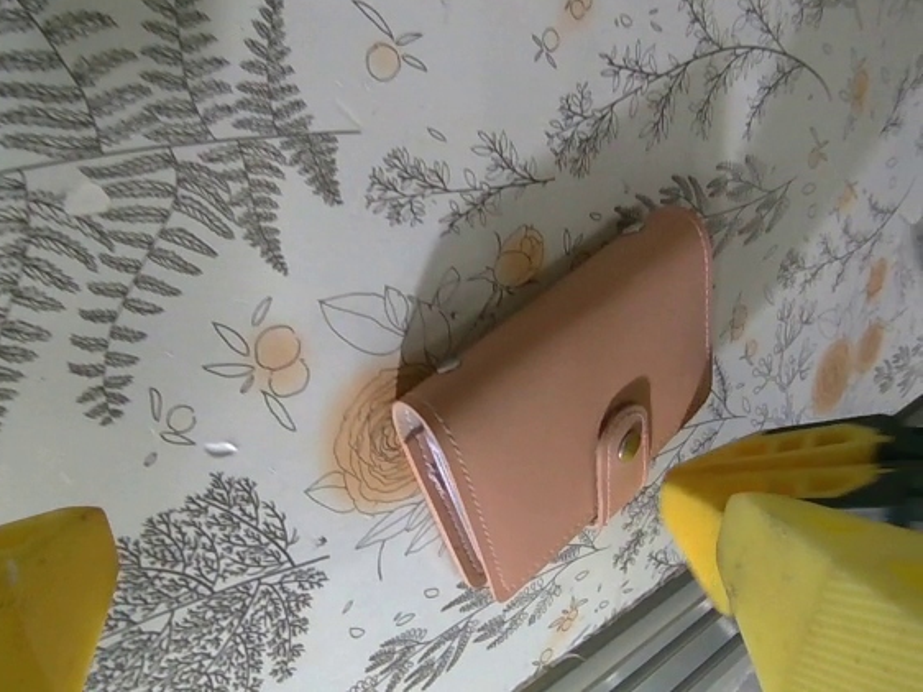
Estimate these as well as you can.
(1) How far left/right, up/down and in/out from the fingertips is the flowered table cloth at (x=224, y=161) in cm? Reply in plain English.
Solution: 3.7 centimeters to the left, 4.1 centimeters up and 5.6 centimeters forward in the hand's frame.
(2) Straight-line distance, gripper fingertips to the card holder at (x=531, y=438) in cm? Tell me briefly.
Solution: 7.3 centimeters.
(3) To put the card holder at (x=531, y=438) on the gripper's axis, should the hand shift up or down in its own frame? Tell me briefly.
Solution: The gripper should go down.
